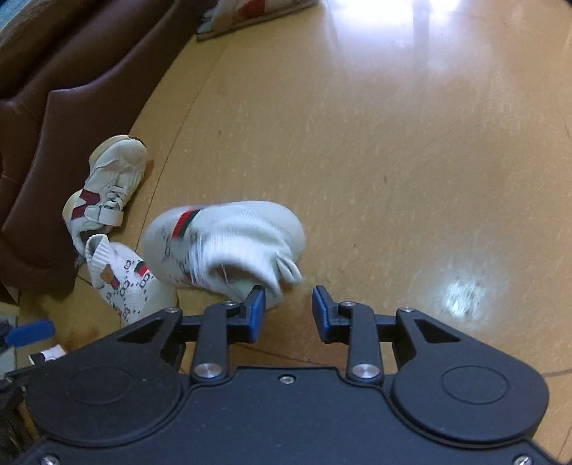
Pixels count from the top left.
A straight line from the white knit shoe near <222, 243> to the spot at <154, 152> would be 0.27 meters long.
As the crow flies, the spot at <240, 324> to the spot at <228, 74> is 0.36 meters.
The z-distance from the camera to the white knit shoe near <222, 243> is 0.13 meters.
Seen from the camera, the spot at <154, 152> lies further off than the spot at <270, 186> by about 0.08 meters.
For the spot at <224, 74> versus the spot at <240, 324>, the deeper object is the spot at <224, 74>.
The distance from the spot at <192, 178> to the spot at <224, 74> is 0.18 meters.
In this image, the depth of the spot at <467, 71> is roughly 0.21 meters.
